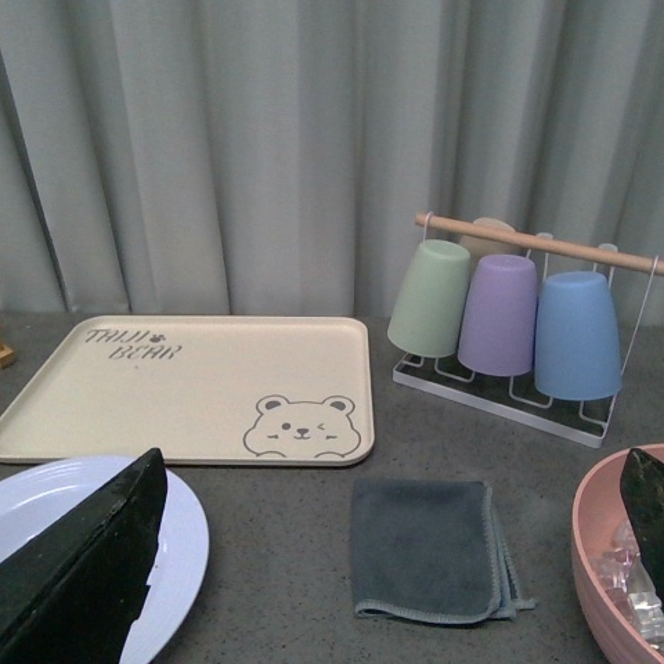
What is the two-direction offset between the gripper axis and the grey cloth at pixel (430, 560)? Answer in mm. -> 62 mm to the right and 290 mm down
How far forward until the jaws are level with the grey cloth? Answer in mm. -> approx. 205 mm
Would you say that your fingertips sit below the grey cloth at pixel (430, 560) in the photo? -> no
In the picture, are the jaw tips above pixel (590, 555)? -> yes
